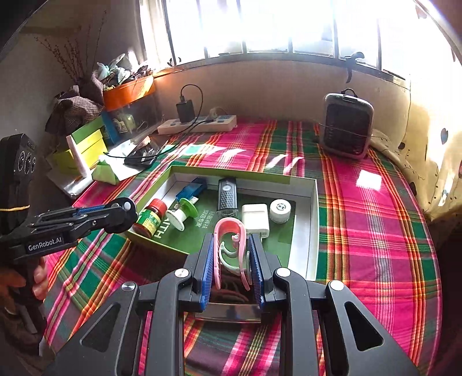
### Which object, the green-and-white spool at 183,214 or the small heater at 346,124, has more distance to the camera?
Of the green-and-white spool at 183,214 and the small heater at 346,124, the one sitting further away is the small heater.

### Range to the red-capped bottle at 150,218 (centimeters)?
The camera is separated from the red-capped bottle at 150,218 by 22.0 centimeters.

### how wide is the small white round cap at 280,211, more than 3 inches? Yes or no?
No.

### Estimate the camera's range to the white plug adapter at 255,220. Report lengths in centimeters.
Seen from the camera, the white plug adapter at 255,220 lies at a depth of 21.0 centimeters.

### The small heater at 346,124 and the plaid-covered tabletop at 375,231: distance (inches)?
A straight line from the small heater at 346,124 to the plaid-covered tabletop at 375,231 would be 8.5 inches long.

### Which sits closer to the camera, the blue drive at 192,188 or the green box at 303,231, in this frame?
Comparing how far the blue drive at 192,188 and the green box at 303,231 are from the camera, the nearer is the green box.

